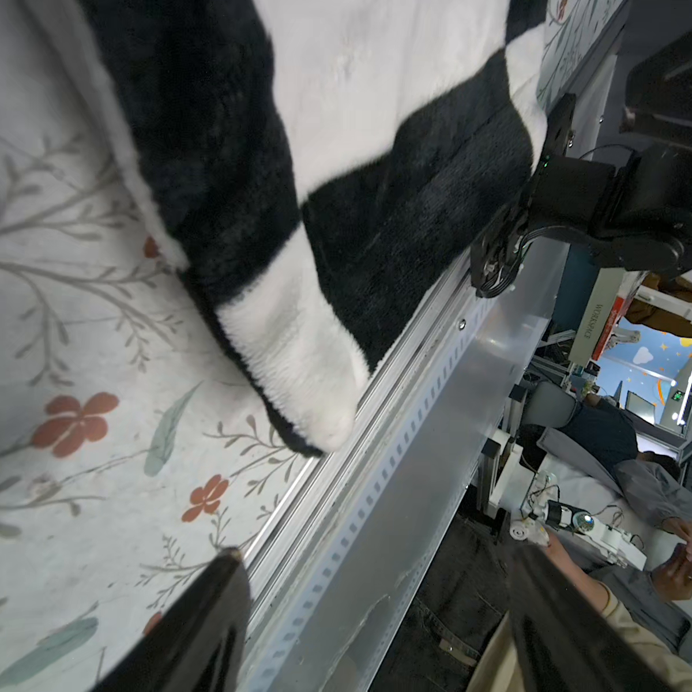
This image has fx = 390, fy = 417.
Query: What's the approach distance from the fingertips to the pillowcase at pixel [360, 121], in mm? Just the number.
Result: 82
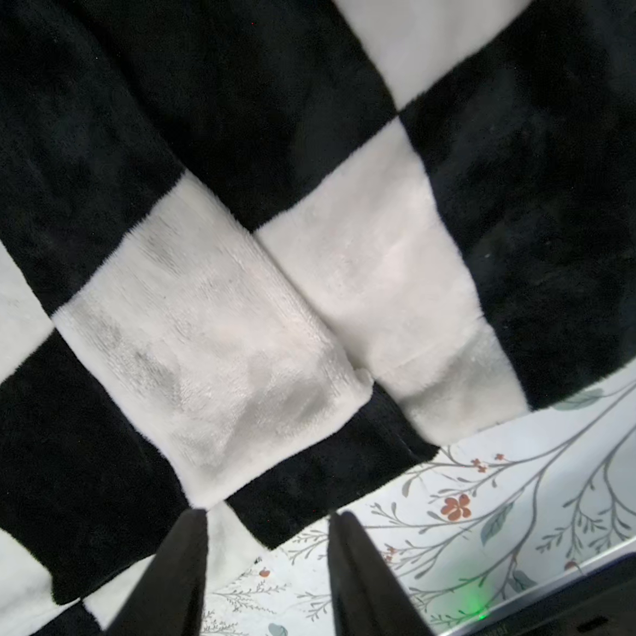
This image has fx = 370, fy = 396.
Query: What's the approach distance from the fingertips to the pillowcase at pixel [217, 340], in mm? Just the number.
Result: 102
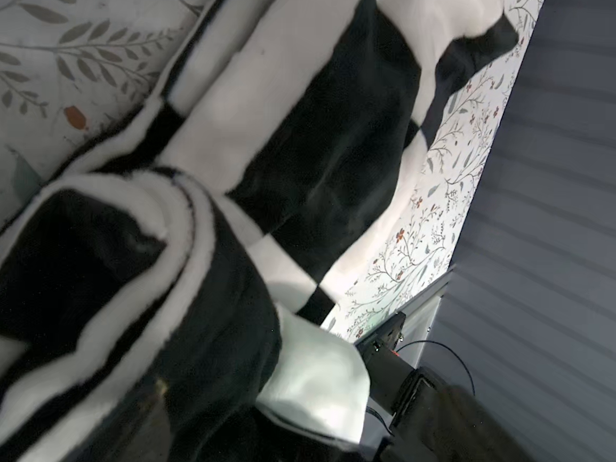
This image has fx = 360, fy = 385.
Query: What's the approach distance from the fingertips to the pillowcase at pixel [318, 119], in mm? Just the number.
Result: 127
